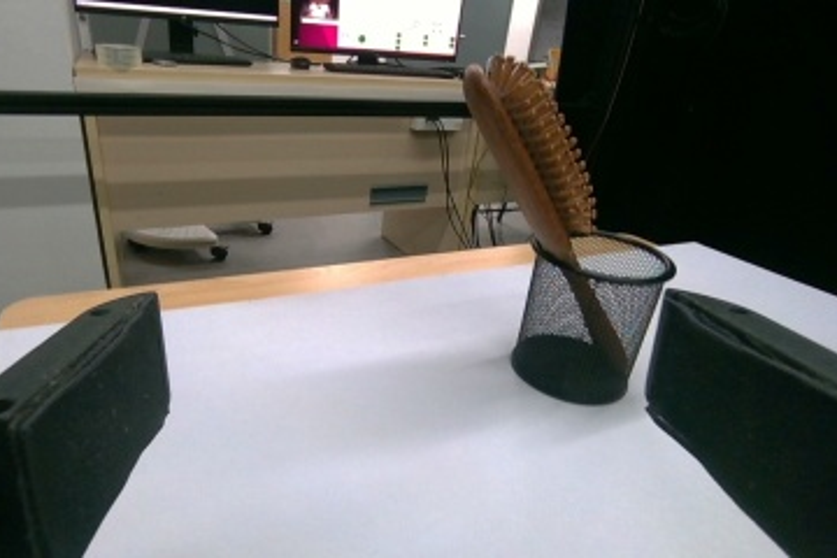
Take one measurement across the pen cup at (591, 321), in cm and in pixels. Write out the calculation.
True size ≈ 12.3 cm
Endpoints: (577, 400), (608, 233)
Size in pixels = √((608 − 577)² + (400 − 233)²) = 170 px
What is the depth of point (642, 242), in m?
0.353
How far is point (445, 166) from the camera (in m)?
1.692
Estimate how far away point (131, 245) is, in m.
2.045
